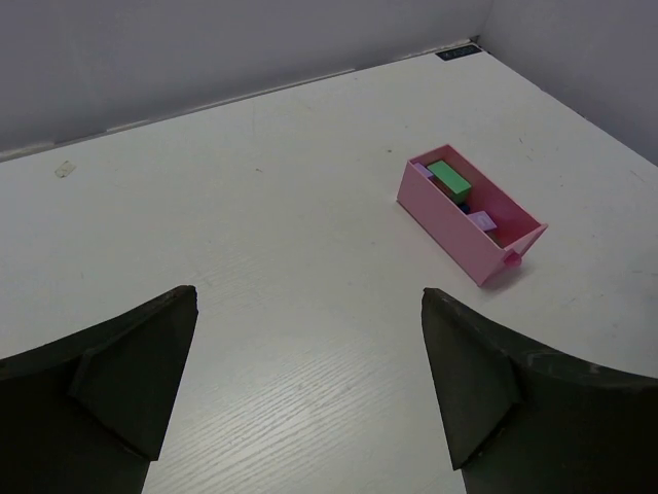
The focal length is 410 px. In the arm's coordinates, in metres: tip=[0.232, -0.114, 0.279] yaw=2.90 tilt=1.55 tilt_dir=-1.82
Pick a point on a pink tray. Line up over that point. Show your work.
Pink tray: pixel (469, 246)
Where the gripper would land: (286, 456)
Gap right in the image ≈ 0.202 m
Gap up in the image ≈ 0.221 m
Image right, in the arm's axes = (cos(yaw), sin(yaw)) = (cos(2.90), sin(2.90)) = (-0.971, 0.239)
Image up, in the arm's axes = (-sin(yaw), cos(yaw)) = (-0.239, -0.971)
Move = gap right * image right + gap up * image up = 0.202 * (-0.971, 0.239) + 0.221 * (-0.239, -0.971) = (-0.249, -0.166) m
Target = tip + move = (0.232, -0.114) + (-0.249, -0.166) = (-0.017, -0.280) m
Length of the move = sqrt((-0.249)^2 + (-0.166)^2) = 0.299 m
Lined up before the move (within 0.02 m)? 0.299 >= 0.02, so no
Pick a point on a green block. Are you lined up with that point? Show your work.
Green block: pixel (450, 179)
Where the gripper would land: (286, 456)
Gap right in the image ≈ 0.195 m
Gap up in the image ≈ 0.322 m
Image right, in the arm's axes = (cos(yaw), sin(yaw)) = (cos(2.90), sin(2.90)) = (-0.971, 0.239)
Image up, in the arm's axes = (-sin(yaw), cos(yaw)) = (-0.239, -0.971)
Move = gap right * image right + gap up * image up = 0.195 * (-0.971, 0.239) + 0.322 * (-0.239, -0.971) = (-0.266, -0.266) m
Target = tip + move = (0.232, -0.114) + (-0.266, -0.266) = (-0.034, -0.380) m
Length of the move = sqrt((-0.266)^2 + (-0.266)^2) = 0.376 m
Lined up (within 0.02 m)? 0.376 >= 0.02, so no
